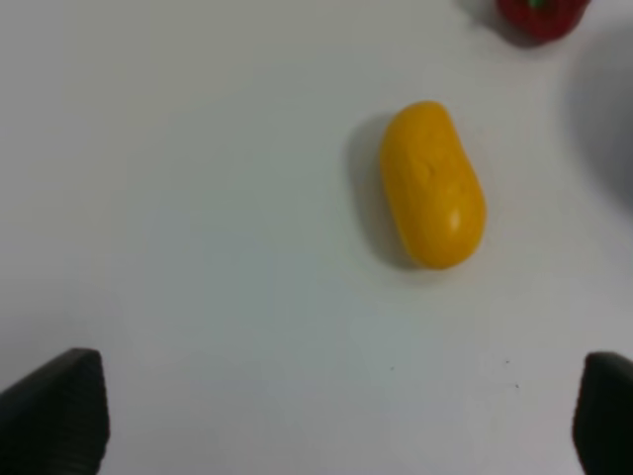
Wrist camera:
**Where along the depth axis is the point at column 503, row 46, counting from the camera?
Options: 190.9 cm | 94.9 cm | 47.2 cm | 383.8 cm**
47.2 cm

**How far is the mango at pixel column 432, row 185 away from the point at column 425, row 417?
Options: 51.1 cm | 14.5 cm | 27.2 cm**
14.5 cm

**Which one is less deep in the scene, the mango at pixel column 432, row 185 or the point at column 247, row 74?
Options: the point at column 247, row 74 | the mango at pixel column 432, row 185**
the mango at pixel column 432, row 185

